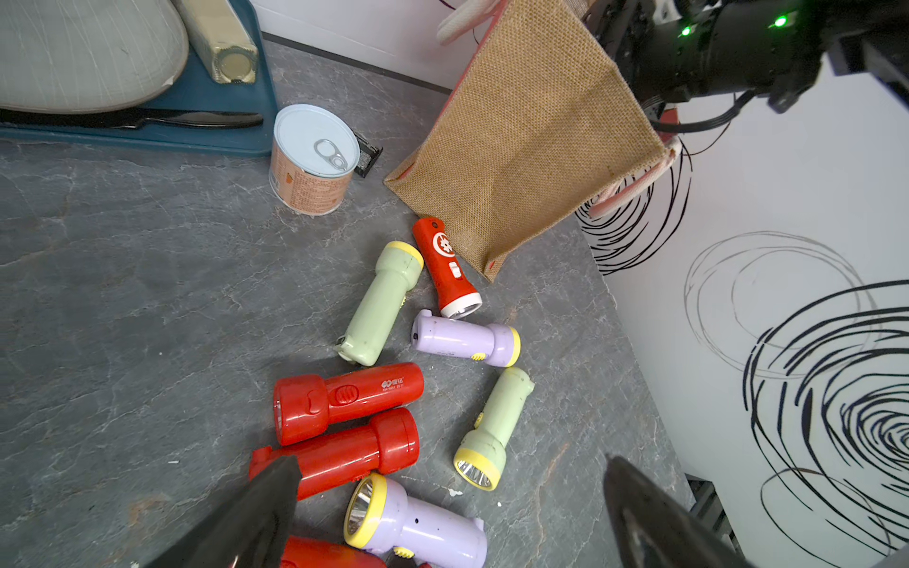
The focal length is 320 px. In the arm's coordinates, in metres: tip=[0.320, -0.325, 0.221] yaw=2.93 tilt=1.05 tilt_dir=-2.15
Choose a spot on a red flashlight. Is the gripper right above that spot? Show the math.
Red flashlight: at (314, 403)
Spot straight below the gripper: (322, 463)
Error right in the picture ≈ -0.014 m
Error up in the picture ≈ 0.037 m
Picture right, in the arm's axes = (cos(yaw), sin(yaw)) = (cos(2.93), sin(2.93)) = (-0.978, 0.210)
Picture up, in the arm's axes = (-sin(yaw), cos(yaw)) = (-0.210, -0.978)
Move = error right · picture right + error up · picture up = -0.014 · (-0.978, 0.210) + 0.037 · (-0.210, -0.978) = (0.006, -0.039) m
New position = tip + move = (0.320, -0.325) + (0.006, -0.039) = (0.326, -0.364) m
Length of the move = √(0.006² + (-0.039)²) = 0.039 m
Lined up (within 0.02 m)? 0.039 ≥ 0.02, so no
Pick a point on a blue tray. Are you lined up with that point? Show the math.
Blue tray: at (194, 93)
Spot straight below the gripper: (322, 463)
Error right in the picture ≈ -0.165 m
Error up in the picture ≈ 0.298 m
Picture right, in the arm's axes = (cos(yaw), sin(yaw)) = (cos(2.93), sin(2.93)) = (-0.978, 0.210)
Picture up, in the arm's axes = (-sin(yaw), cos(yaw)) = (-0.210, -0.978)
Move = error right · picture right + error up · picture up = -0.165 · (-0.978, 0.210) + 0.298 · (-0.210, -0.978) = (0.099, -0.326) m
New position = tip + move = (0.320, -0.325) + (0.099, -0.326) = (0.419, -0.651) m
Length of the move = √(0.099² + (-0.326)²) = 0.341 m
Lined up (within 0.02 m)? 0.341 ≥ 0.02, so no
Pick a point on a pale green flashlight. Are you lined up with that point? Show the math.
Pale green flashlight: at (481, 452)
Spot straight below the gripper: (322, 463)
Error right in the picture ≈ 0.138 m
Error up in the picture ≈ 0.007 m
Picture right, in the arm's axes = (cos(yaw), sin(yaw)) = (cos(2.93), sin(2.93)) = (-0.978, 0.210)
Picture up, in the arm's axes = (-sin(yaw), cos(yaw)) = (-0.210, -0.978)
Move = error right · picture right + error up · picture up = 0.138 · (-0.978, 0.210) + 0.007 · (-0.210, -0.978) = (-0.136, 0.022) m
New position = tip + move = (0.320, -0.325) + (-0.136, 0.022) = (0.184, -0.303) m
Length of the move = √((-0.136)² + 0.022²) = 0.138 m
Lined up (within 0.02 m)? 0.138 ≥ 0.02, so no
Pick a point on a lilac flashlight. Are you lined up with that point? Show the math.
Lilac flashlight: at (490, 344)
Spot straight below the gripper: (322, 463)
Error right in the picture ≈ 0.157 m
Error up in the picture ≈ 0.107 m
Picture right, in the arm's axes = (cos(yaw), sin(yaw)) = (cos(2.93), sin(2.93)) = (-0.978, 0.210)
Picture up, in the arm's axes = (-sin(yaw), cos(yaw)) = (-0.210, -0.978)
Move = error right · picture right + error up · picture up = 0.157 · (-0.978, 0.210) + 0.107 · (-0.210, -0.978) = (-0.176, -0.072) m
New position = tip + move = (0.320, -0.325) + (-0.176, -0.072) = (0.144, -0.397) m
Length of the move = √((-0.176)² + (-0.072)²) = 0.190 m
Lined up (within 0.02 m)? 0.190 ≥ 0.02, so no
